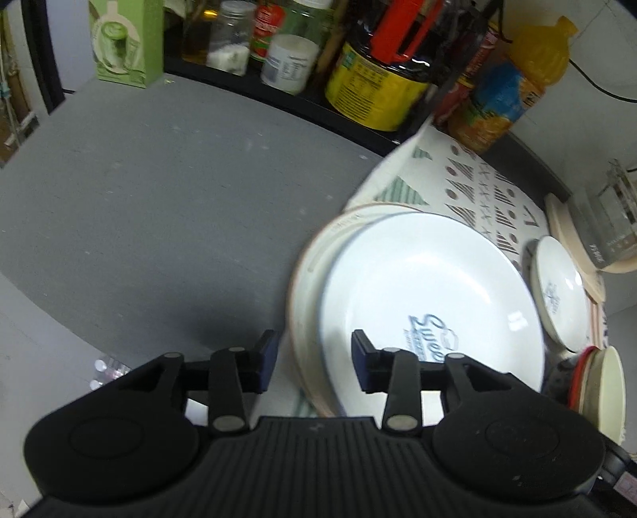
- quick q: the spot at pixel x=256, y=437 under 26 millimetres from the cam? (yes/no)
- no
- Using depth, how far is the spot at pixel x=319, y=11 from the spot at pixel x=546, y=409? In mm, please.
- 337 millimetres
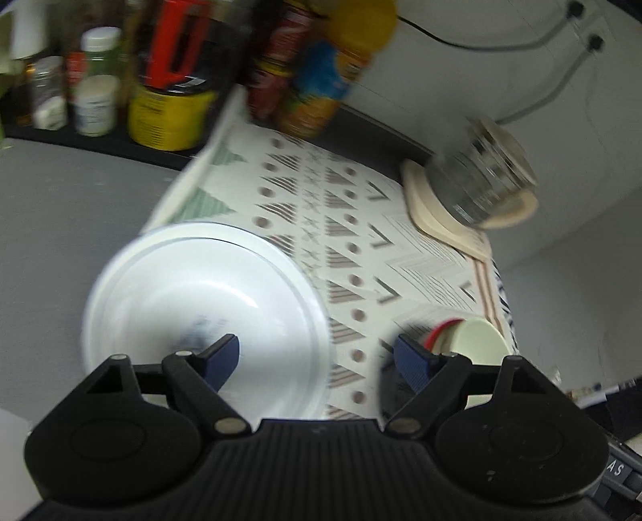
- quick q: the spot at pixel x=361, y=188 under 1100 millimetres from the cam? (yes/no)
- yes
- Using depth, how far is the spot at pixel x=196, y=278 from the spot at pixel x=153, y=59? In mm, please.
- 207 millimetres
